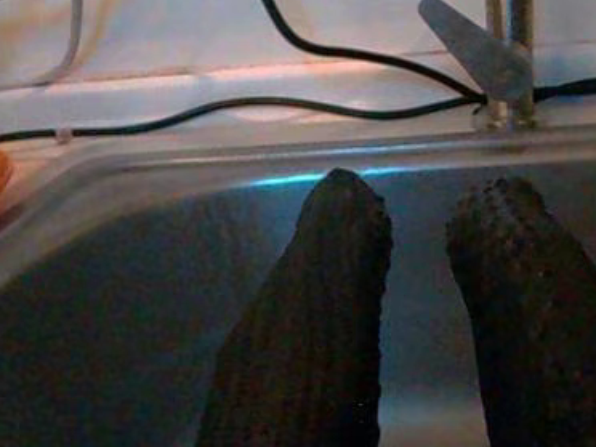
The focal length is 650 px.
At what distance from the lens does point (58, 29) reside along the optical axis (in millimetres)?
436

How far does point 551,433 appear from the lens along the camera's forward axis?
0.062 meters

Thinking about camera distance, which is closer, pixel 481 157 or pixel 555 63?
pixel 481 157

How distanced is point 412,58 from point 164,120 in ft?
0.570

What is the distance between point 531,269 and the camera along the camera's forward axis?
73mm

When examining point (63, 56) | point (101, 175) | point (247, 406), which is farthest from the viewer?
point (63, 56)

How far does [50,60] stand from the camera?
45.1 cm

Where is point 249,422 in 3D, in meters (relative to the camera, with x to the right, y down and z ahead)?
(-0.004, 0.018, 0.061)

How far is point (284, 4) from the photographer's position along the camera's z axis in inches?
16.02

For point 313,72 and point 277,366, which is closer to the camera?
point 277,366

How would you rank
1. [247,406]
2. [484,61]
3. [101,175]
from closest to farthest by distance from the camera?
1. [247,406]
2. [484,61]
3. [101,175]

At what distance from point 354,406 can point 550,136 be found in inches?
12.45

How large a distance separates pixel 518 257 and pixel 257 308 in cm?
3.2

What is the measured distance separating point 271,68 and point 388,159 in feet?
0.398

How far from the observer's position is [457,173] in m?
0.341

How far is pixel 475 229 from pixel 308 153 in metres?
0.287

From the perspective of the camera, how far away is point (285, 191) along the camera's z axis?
0.356m

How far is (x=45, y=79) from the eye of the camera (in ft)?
1.510

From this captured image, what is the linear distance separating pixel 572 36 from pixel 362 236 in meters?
0.377

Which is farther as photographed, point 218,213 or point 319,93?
point 319,93

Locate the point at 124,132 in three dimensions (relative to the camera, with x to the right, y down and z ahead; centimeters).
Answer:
(-11.6, -6.3, 44.7)

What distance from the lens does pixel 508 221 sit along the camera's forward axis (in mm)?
82

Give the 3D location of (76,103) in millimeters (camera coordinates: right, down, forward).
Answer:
(-151, -84, 455)
